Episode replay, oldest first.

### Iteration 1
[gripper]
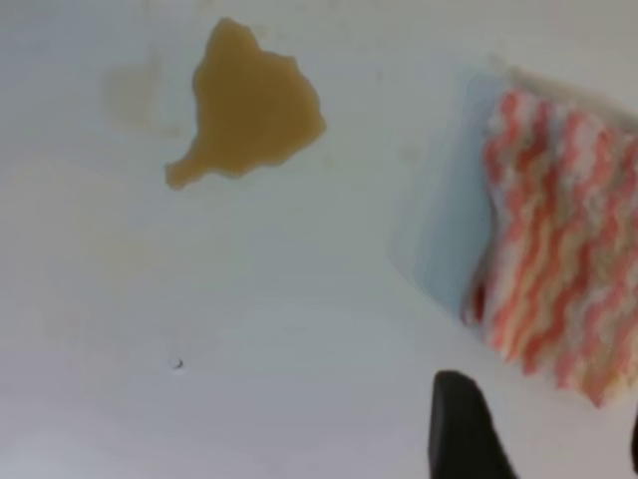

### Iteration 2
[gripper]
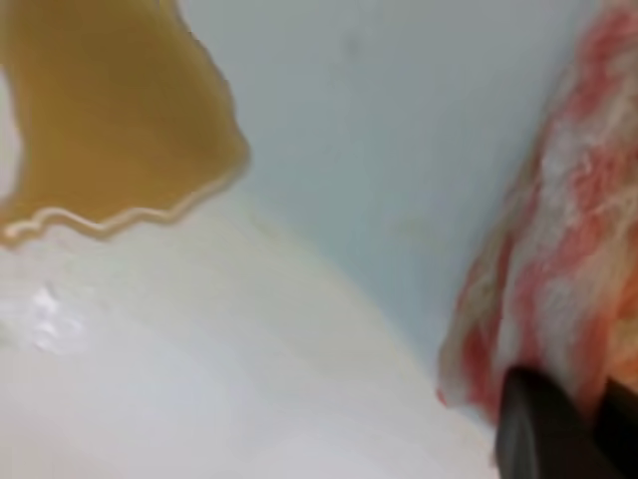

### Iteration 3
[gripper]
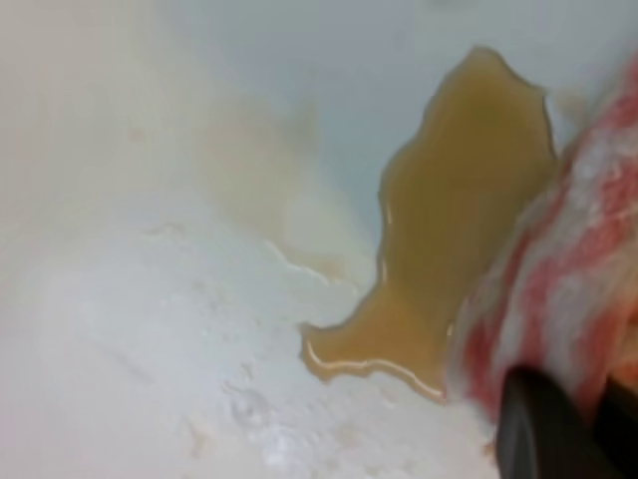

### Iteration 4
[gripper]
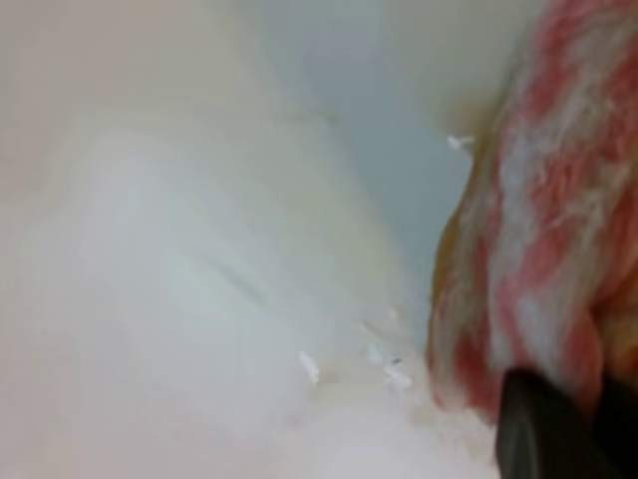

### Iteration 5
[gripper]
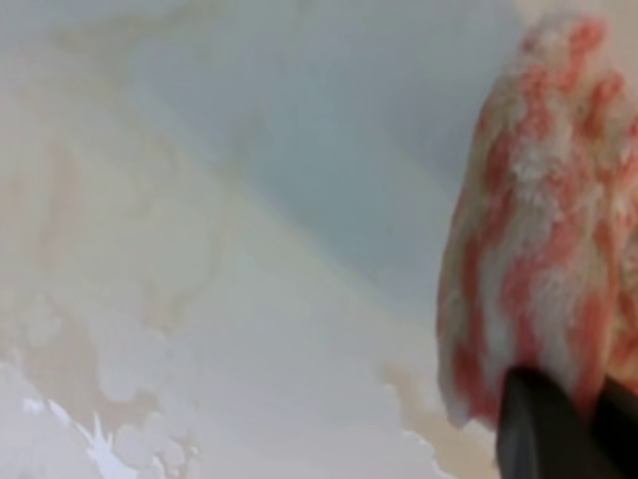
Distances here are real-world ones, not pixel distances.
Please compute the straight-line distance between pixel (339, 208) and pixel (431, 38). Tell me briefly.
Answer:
About 5.8 centimetres apart.
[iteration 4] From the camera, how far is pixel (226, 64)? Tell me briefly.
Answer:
Maybe 14.7 centimetres.
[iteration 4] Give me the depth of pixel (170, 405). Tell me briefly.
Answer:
Somewhere near 18.9 centimetres.
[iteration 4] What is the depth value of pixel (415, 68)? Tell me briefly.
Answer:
Roughly 12.8 centimetres.
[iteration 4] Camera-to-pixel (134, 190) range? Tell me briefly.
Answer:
That's 17.0 centimetres.
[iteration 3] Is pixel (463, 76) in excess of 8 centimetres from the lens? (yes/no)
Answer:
Yes
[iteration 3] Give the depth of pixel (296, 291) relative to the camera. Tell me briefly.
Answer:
The depth is 17.1 centimetres.
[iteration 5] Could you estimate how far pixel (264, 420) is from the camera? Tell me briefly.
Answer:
It's roughly 21.3 centimetres from the lens.
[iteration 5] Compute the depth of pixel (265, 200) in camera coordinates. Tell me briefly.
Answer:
Close to 20.4 centimetres.
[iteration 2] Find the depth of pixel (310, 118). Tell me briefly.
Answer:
Estimated at 14.8 centimetres.
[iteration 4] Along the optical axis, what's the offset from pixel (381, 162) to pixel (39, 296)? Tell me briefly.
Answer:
Looks like 6.2 centimetres.
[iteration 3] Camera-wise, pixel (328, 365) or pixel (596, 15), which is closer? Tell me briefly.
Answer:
Pixel (596, 15), I think.
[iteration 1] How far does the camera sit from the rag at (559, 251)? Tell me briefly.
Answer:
Approximately 24.3 centimetres.
